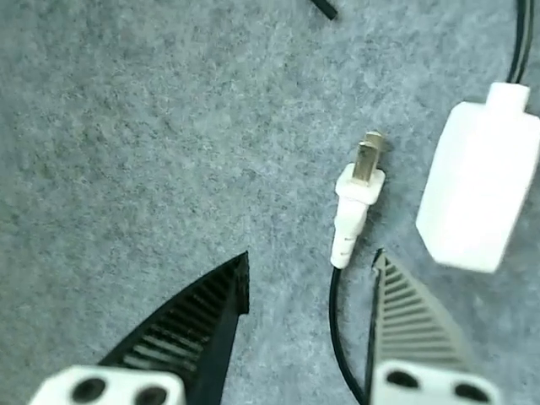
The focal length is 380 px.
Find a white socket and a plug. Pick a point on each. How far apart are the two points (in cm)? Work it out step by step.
White socket: pixel (479, 191), depth ≈ 11.2 cm
Plug: pixel (356, 197), depth ≈ 12.9 cm
Offset in the image plane ≈ 3.2 cm
Depth offset = 12.9 − 11.2 = 1.7 cm
Total distance = √(offset in the image plane² + depth offset²) = √(3.2² + 1.7²) = 3.6 cm
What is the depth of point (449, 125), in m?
0.128
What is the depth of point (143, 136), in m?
0.162
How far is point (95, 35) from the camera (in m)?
0.152
